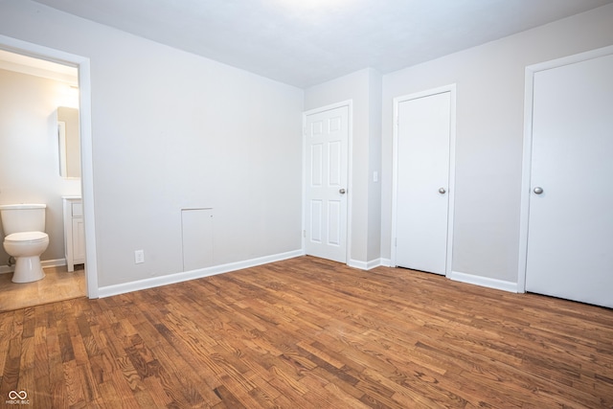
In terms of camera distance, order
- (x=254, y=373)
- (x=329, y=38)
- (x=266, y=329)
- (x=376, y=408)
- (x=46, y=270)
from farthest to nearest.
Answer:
1. (x=46, y=270)
2. (x=329, y=38)
3. (x=266, y=329)
4. (x=254, y=373)
5. (x=376, y=408)

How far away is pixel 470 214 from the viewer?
2.97 meters

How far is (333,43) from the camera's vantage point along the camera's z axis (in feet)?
9.22

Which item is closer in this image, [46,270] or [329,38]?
[329,38]

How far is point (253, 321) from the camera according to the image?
6.90ft

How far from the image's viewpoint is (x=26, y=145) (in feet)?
11.1

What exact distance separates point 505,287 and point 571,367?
1.30 metres

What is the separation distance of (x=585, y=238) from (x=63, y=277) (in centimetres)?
507

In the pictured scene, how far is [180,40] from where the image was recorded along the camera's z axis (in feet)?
9.05

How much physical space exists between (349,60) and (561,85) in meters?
1.97

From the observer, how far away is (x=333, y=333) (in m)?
1.91

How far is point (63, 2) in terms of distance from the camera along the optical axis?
7.17 ft

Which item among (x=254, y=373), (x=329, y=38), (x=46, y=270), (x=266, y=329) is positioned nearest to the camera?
(x=254, y=373)

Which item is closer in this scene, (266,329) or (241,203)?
(266,329)

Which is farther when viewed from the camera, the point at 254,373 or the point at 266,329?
the point at 266,329

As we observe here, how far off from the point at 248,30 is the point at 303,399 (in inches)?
111

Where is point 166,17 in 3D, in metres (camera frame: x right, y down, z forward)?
(-1.16, -1.55, 2.38)

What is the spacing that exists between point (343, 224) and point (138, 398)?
284cm

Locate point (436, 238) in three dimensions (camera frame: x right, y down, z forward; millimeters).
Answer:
(1470, 390, 3246)

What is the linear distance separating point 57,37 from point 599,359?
4318mm

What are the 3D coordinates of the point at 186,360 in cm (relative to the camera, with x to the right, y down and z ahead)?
(-67, 88, 161)

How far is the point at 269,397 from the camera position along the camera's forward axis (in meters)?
1.32

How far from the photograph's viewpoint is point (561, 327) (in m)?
2.01
